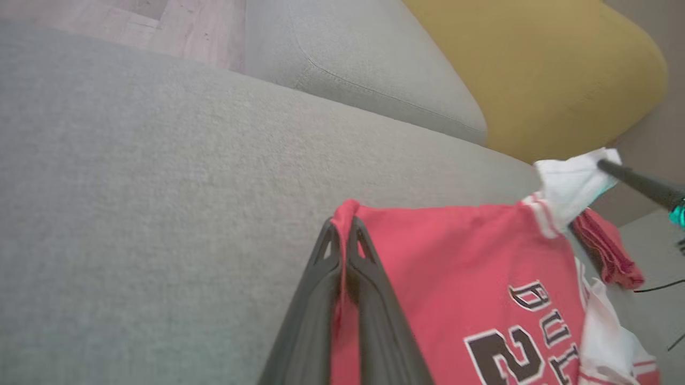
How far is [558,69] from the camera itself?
596mm

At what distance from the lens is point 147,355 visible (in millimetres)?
108

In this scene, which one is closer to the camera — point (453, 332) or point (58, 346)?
point (58, 346)

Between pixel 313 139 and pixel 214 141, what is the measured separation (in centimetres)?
8.5

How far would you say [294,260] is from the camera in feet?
0.53

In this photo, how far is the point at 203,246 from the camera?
0.467 ft

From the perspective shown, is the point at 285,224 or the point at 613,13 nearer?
the point at 285,224

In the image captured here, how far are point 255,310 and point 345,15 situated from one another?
0.61 m

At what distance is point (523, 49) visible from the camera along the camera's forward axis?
67.0 cm

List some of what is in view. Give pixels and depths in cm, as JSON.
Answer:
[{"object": "rounded mustard-yellow seat", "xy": [534, 69], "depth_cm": 64.1}]

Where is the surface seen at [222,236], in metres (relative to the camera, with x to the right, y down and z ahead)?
(-0.069, 0.019, 0.150)

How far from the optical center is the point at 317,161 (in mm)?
222

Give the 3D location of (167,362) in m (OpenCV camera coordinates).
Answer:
(-0.076, 0.069, 0.110)

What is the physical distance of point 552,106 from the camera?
23.94 inches

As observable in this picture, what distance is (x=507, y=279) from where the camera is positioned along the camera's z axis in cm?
23.8

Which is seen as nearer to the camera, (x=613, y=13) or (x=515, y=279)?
(x=515, y=279)

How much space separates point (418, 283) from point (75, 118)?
0.25m

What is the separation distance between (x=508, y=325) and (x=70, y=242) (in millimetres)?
289
